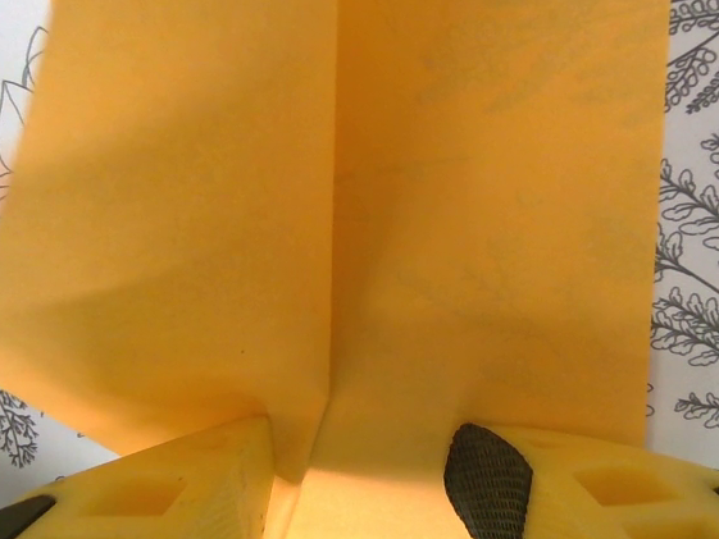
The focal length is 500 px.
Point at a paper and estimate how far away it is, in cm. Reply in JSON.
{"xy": [485, 97], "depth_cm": 7.4}
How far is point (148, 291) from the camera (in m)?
0.09
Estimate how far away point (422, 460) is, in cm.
8.9
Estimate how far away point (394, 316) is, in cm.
8.5
